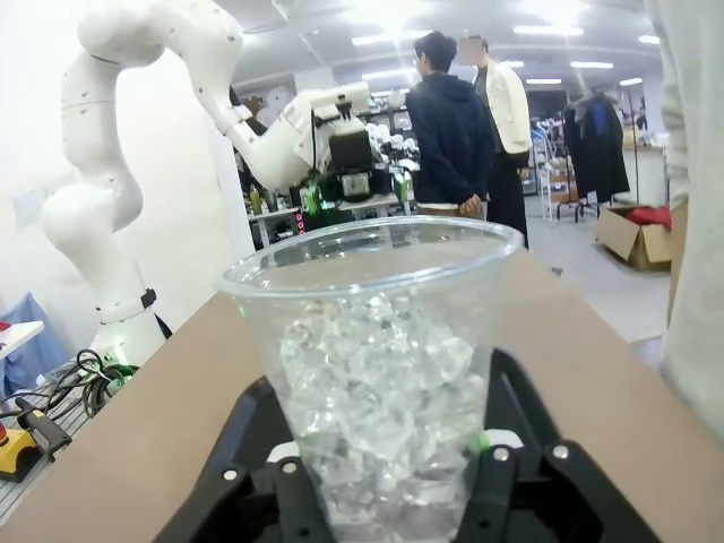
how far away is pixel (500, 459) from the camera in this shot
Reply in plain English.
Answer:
Around 0.09 m.
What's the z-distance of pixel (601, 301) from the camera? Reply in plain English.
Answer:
Its depth is about 2.38 m.
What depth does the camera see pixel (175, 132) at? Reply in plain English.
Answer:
The camera is 1.59 m from pixel (175, 132).
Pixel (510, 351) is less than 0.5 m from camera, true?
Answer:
yes
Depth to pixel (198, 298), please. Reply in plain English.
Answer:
1.84 m or so.
